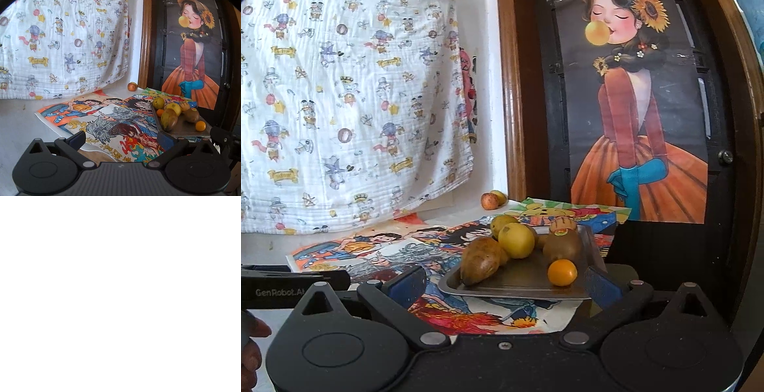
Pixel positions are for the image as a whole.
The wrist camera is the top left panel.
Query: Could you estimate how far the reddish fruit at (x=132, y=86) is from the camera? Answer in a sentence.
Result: It's 776 millimetres away.
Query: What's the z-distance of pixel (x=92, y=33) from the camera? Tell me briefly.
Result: Somewhere near 395 millimetres.
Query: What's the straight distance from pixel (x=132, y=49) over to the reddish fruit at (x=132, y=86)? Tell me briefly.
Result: Best guess: 325 millimetres.
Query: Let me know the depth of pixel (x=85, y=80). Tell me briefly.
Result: About 438 millimetres.
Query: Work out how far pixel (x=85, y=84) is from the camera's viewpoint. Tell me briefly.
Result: Around 445 millimetres.
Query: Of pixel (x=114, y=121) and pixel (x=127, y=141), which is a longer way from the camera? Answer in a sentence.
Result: That's pixel (x=114, y=121).
